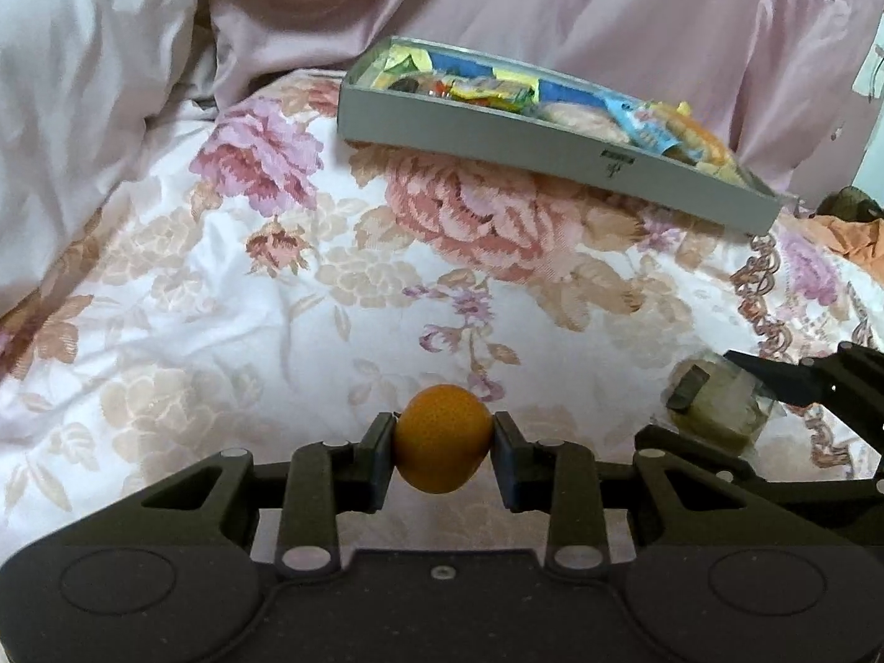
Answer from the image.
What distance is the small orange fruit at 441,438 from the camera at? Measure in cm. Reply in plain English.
Along the camera's viewing axis, the small orange fruit at 441,438 is 13.1 cm out.
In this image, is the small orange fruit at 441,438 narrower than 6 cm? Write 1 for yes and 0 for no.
1
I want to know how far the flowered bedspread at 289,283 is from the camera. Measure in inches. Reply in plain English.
The flowered bedspread at 289,283 lies at roughly 10.3 in from the camera.
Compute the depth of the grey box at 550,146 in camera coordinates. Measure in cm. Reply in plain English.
The range from the camera to the grey box at 550,146 is 27.4 cm.
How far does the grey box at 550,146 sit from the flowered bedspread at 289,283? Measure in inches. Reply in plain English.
The vector from the flowered bedspread at 289,283 to the grey box at 550,146 has a length of 7.1 in.
